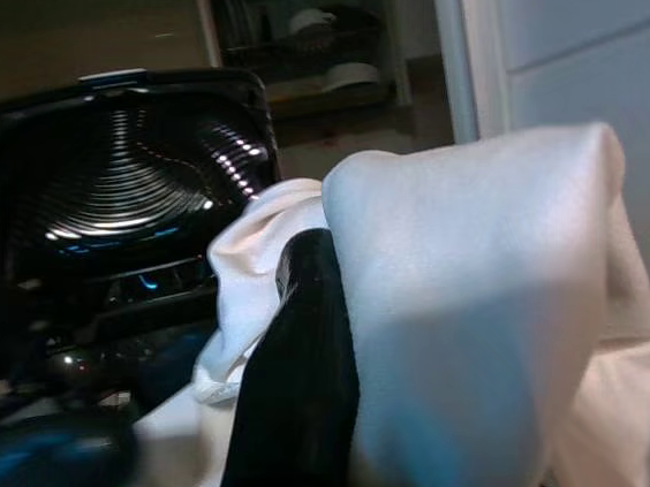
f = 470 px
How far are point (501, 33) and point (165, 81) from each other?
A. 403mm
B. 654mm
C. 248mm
B
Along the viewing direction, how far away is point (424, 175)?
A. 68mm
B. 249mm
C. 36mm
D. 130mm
A
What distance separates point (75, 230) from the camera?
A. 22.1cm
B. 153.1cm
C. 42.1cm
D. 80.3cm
D
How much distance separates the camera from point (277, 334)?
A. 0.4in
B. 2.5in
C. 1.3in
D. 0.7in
B
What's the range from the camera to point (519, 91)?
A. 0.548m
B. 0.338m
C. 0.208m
B
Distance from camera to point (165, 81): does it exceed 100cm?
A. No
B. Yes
A
